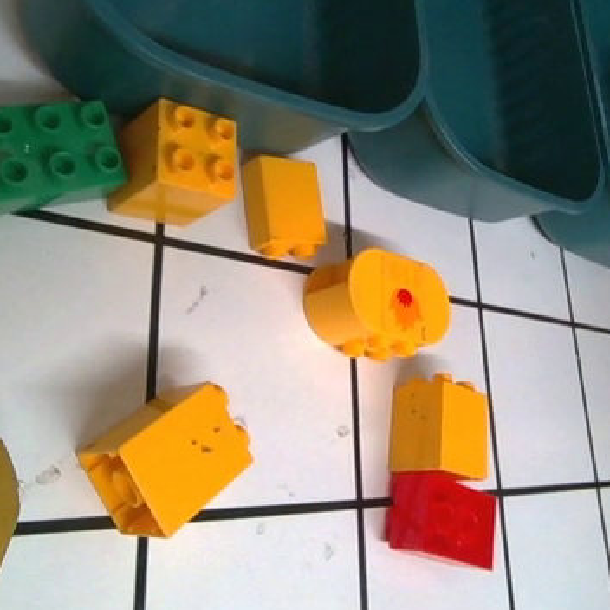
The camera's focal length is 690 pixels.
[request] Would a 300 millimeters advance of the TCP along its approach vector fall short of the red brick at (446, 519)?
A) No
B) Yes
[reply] A)
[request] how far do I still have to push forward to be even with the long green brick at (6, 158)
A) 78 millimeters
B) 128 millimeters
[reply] B)
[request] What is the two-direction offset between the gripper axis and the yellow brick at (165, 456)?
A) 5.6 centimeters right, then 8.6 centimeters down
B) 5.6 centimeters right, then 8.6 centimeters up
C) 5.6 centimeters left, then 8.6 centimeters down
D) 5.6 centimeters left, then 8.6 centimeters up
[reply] C)
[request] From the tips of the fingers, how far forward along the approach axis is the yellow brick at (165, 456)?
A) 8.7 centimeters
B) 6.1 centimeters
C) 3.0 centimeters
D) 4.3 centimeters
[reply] A)
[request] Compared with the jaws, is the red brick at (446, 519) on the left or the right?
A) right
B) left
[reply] A)
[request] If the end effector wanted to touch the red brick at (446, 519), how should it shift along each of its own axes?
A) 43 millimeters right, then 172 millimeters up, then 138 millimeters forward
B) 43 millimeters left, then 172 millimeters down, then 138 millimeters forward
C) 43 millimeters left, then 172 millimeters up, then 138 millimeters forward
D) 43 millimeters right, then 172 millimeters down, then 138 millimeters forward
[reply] D)
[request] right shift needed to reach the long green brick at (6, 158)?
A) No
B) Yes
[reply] A)
